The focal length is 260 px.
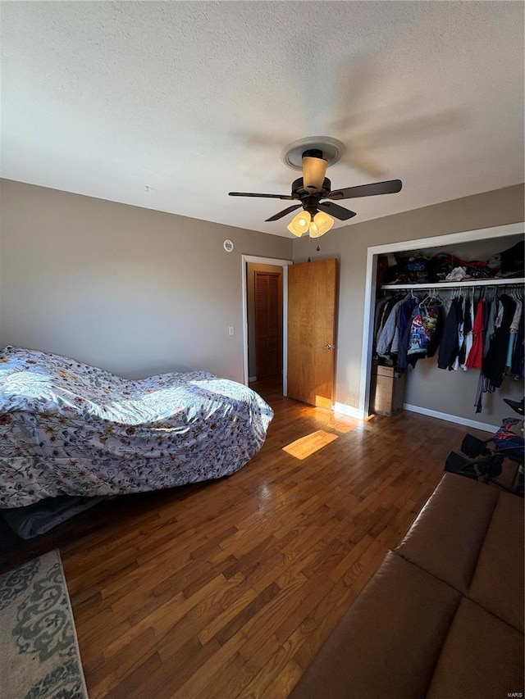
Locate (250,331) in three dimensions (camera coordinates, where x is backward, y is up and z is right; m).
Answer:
(-4.38, 0.30, -0.20)

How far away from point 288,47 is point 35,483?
219 cm

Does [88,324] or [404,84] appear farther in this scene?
[88,324]

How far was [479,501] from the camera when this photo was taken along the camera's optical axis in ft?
2.39

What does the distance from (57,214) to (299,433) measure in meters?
2.89

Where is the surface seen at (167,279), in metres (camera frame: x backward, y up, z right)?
(-2.63, 0.69, -0.94)

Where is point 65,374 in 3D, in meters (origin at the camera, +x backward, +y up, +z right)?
(-1.83, -0.18, -1.36)

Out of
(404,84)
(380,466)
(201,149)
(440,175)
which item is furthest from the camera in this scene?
(380,466)

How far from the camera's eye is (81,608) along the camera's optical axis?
1.23 meters

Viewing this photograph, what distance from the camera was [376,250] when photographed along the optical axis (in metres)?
2.84

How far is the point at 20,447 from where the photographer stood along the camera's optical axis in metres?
1.29

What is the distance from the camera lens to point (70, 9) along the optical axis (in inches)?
31.3

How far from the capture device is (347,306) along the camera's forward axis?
10.4 ft

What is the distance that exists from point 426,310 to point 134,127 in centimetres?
284

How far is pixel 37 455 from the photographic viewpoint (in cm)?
135

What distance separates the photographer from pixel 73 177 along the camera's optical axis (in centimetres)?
186

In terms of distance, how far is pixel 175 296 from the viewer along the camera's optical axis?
8.87ft

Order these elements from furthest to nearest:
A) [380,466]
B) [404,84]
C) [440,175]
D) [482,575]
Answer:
1. [380,466]
2. [440,175]
3. [404,84]
4. [482,575]

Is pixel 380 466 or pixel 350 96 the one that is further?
pixel 380 466

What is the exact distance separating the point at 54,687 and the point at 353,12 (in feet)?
8.22

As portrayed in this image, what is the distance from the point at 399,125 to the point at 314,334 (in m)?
2.26

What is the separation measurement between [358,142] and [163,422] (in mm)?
2002

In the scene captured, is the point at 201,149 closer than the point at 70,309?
Yes
